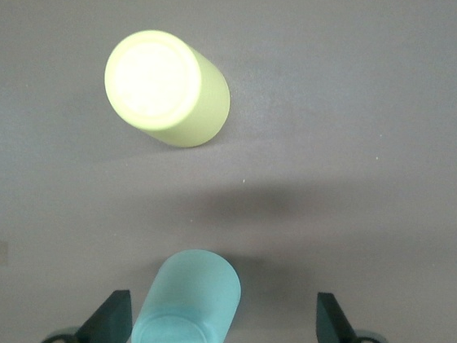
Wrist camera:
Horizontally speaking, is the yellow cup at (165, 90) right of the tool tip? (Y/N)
N
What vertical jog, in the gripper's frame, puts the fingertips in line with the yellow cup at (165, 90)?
0.111 m up
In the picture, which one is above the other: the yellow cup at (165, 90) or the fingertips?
the yellow cup at (165, 90)
